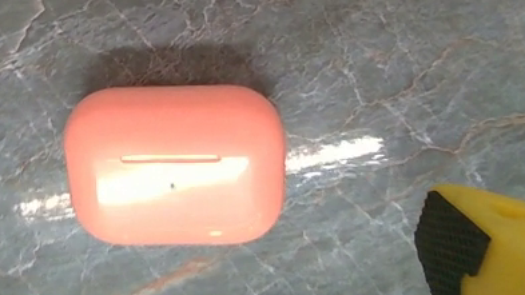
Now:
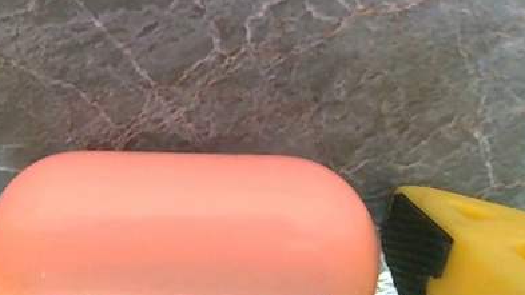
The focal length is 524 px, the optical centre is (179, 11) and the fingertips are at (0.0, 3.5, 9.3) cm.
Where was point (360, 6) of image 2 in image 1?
out of view
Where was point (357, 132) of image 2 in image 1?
[274, 74]
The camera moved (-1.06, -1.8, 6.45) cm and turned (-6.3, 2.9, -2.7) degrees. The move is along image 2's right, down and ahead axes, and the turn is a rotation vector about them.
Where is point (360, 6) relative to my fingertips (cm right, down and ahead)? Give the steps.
Match in image 1: out of view, so can't triangulate
Estimated depth ~ 8.0 cm
Right of the camera = (x - centre x) * depth / focal length = (360 - 179) * 8.0 / 524 = 2.8 cm
Down from the camera = (y - centre y) * depth / focal length = (6 - 11) * 8.0 / 524 = -0.1 cm
From the fingertips = (right, down, depth) - fingertips = (2.8, -0.1, 8.0) - (0.0, 3.5, 9.3) = (2.8, -3.6, -1.3) cm
Between the fingers? no
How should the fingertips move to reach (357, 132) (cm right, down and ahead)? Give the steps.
Match in image 1: (274, 74)
Lens distortion: small
With the camera's turn undone = (274, 74) rotated by (6.3, -2.9, 2.7) degrees = (245, 20)
Disparity in x = 245 - 357 = -112 px
Pixels from centre = 245 - 179 = 66 px
Depth = (focal length * move right - pixels from centre * move ahead) / disparity = (524 * (-1.06) - 66 * 6.45) / (-112) = (-555.44 - 425.7) / (-112) = -981.14 / (-112) = 8.8 cm
Right of the camera = (x - centre x) * depth / focal length = (357 - 179) * 8.8 / 524 = 3.0 cm
Down from the camera = (y - centre y) * depth / focal length = (132 - 11) * 8.8 / 524 = 2.0 cm
From the fingertips = (right, down, depth) - fingertips = (3.0, 2.0, 8.8) - (0.0, 3.5, 9.3) = (3.0, -1.5, -0.5) cm
Between the fingers? maybe
